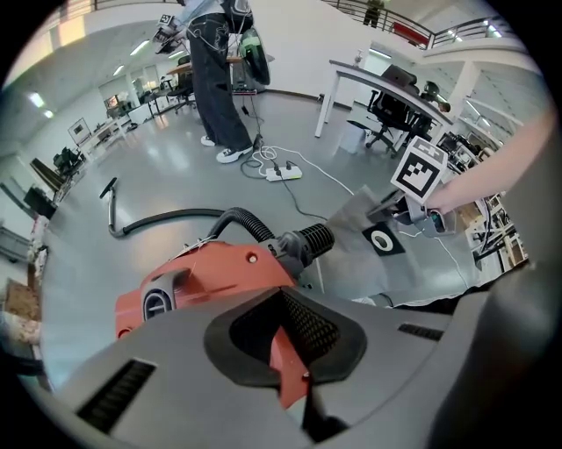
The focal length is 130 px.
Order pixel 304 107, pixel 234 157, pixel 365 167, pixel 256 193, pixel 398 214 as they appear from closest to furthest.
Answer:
pixel 398 214
pixel 256 193
pixel 234 157
pixel 365 167
pixel 304 107

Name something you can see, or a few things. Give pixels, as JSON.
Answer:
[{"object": "vacuum cleaner", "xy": [216, 275]}]

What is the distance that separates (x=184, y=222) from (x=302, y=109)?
2.517m

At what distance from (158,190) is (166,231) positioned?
372 millimetres

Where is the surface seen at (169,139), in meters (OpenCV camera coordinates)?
(-1.228, -0.928, 1.081)

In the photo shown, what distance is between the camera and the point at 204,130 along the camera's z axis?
1.188m

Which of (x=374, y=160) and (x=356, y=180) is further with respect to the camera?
(x=374, y=160)

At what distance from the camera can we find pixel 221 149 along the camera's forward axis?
96.5cm

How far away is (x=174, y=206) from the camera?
643 millimetres

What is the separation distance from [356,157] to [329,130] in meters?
0.627

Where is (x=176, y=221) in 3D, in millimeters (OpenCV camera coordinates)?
(-539, -8, 593)

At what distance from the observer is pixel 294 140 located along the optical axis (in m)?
1.138

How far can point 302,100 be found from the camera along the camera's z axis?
2408mm

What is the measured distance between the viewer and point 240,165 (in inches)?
33.93

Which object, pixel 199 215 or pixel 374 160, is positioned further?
pixel 374 160

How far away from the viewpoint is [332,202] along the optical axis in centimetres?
75.9

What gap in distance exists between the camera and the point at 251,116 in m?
1.471

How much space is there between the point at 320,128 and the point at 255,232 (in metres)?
1.452
